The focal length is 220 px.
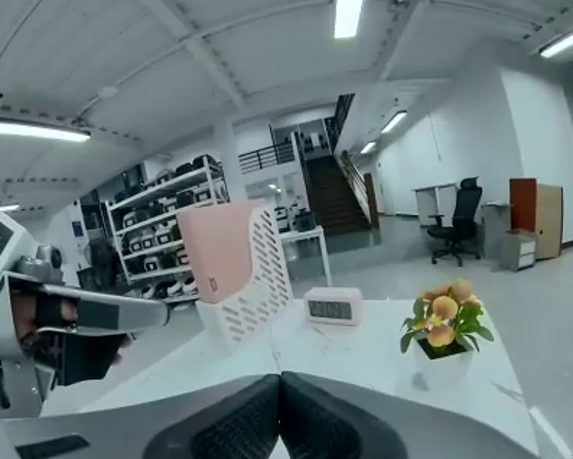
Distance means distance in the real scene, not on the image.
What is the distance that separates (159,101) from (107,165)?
1.82 metres

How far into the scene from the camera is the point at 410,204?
4478mm

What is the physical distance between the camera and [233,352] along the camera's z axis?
41.9 centimetres

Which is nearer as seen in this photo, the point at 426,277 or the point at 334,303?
the point at 334,303

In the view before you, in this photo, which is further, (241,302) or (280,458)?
(241,302)

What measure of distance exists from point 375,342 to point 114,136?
3904 mm

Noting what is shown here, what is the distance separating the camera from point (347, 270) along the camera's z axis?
3.02 m

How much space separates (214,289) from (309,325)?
0.24m

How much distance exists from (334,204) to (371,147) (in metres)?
1.72

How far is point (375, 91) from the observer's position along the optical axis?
119.88 inches

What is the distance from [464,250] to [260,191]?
376.9cm

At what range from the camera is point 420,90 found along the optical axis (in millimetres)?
3237

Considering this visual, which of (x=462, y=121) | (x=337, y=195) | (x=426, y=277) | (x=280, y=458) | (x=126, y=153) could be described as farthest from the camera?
(x=337, y=195)

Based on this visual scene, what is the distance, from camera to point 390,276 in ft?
8.04

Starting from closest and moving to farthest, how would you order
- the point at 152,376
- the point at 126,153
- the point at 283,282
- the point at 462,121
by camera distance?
1. the point at 152,376
2. the point at 283,282
3. the point at 462,121
4. the point at 126,153

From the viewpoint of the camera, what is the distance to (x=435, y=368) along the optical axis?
0.21m

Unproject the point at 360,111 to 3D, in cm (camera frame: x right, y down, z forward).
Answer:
(142.0, -233.0, 401.0)

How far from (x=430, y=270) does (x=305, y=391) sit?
9.343ft

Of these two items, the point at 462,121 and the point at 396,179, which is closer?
the point at 462,121

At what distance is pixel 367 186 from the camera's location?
177.23 inches

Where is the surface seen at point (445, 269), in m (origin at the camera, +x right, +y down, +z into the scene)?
(1.899, 0.418, 2.243)

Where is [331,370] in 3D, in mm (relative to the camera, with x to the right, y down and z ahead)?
(78, 238, 320)

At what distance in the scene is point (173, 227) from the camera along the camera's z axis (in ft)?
9.90
